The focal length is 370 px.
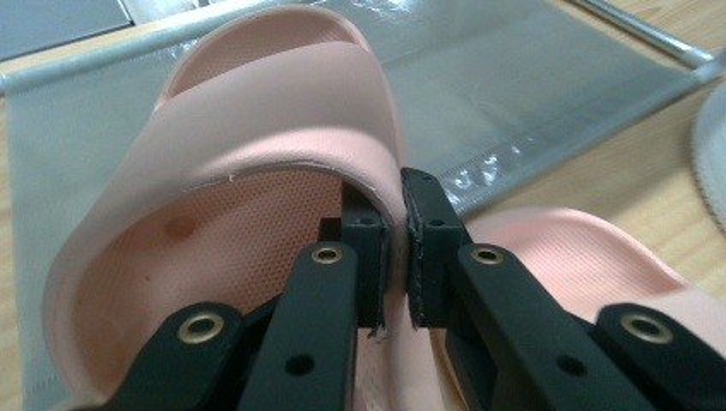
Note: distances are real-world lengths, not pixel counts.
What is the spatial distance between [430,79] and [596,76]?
0.12m

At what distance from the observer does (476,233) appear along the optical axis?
6.18 inches

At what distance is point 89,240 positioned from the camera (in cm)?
8.6

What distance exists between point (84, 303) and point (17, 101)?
25.8 centimetres

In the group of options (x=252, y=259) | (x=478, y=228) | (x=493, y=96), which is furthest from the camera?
(x=493, y=96)

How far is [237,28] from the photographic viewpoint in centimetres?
16.0

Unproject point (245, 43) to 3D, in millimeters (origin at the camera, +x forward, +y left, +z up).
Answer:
(162, 51, 71)

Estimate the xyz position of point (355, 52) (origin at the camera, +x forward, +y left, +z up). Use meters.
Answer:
(0.148, 0.003, 0.061)

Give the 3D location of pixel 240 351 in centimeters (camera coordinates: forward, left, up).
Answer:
(6.0, 2.0, -2.4)

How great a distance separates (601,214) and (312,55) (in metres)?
0.18

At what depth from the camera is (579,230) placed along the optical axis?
0.16 m

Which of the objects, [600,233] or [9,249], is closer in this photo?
[600,233]

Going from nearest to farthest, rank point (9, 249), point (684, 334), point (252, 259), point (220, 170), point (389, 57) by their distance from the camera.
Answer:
point (684, 334) < point (220, 170) < point (252, 259) < point (9, 249) < point (389, 57)

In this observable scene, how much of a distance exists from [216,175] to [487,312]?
2.52 inches

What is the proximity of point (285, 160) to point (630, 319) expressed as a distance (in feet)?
0.24

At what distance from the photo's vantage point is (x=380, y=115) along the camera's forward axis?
12.3cm

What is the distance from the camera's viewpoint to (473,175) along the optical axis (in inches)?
8.61

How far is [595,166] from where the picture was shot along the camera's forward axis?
0.22 metres

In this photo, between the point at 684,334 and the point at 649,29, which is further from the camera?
the point at 649,29

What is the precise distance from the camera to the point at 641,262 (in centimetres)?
15.3

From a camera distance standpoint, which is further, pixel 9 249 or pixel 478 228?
pixel 9 249

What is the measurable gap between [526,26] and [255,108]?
11.47 inches

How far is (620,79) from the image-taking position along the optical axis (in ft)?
0.87
